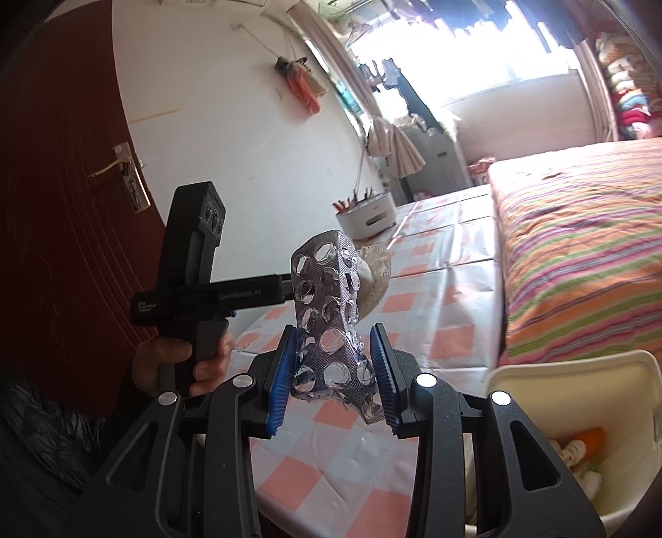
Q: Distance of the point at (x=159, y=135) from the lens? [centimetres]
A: 62.8 cm
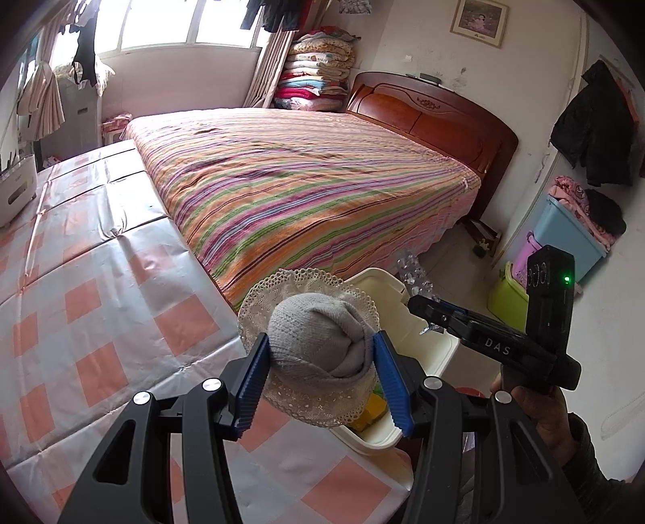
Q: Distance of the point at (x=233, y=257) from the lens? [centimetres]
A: 33.1 cm
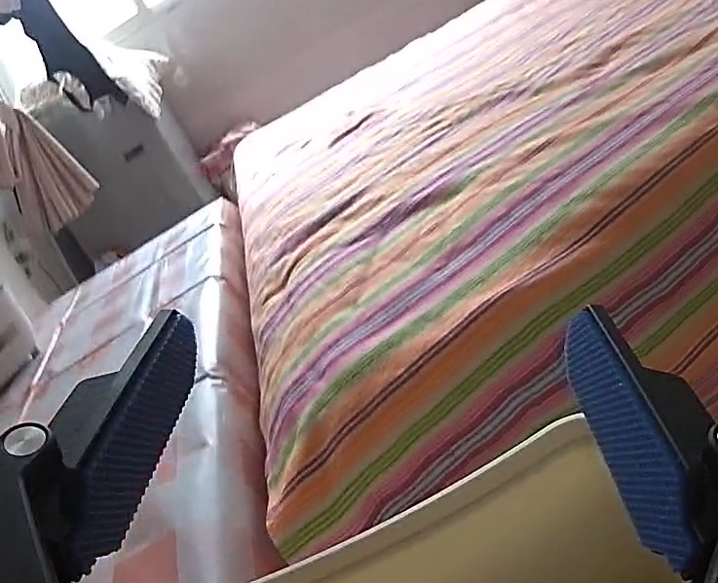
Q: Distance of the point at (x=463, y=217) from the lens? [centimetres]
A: 47.0 cm
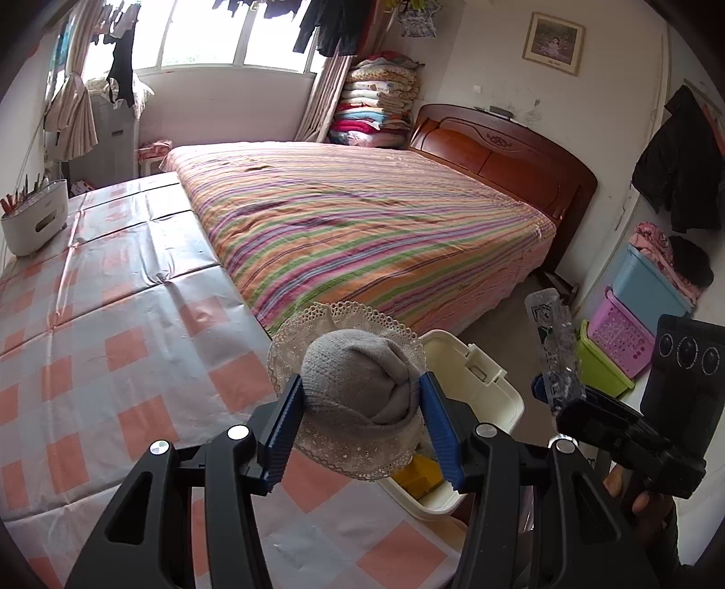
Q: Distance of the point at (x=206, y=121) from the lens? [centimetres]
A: 178.2 cm
